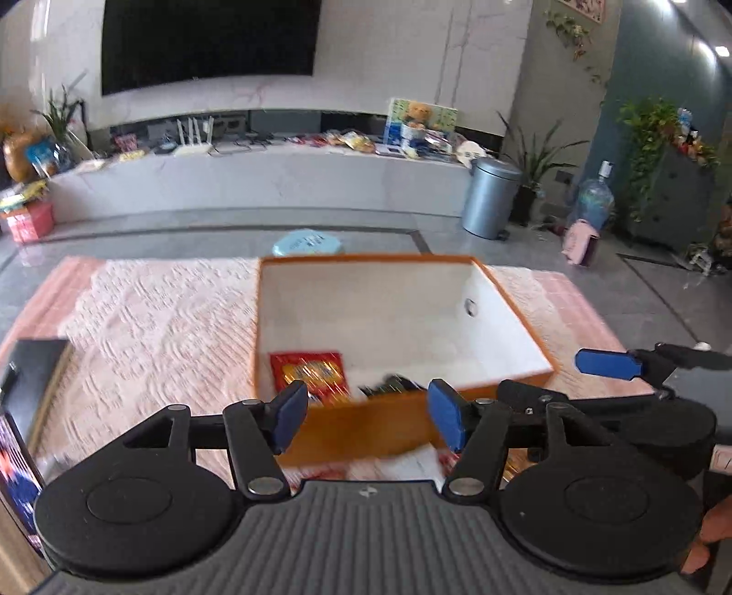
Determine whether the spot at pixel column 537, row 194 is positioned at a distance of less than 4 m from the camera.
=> yes
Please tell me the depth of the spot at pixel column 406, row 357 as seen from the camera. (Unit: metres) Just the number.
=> 0.46
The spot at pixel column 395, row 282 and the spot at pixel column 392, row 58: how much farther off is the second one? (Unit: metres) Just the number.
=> 1.01
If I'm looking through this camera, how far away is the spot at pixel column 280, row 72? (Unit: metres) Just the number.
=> 1.38
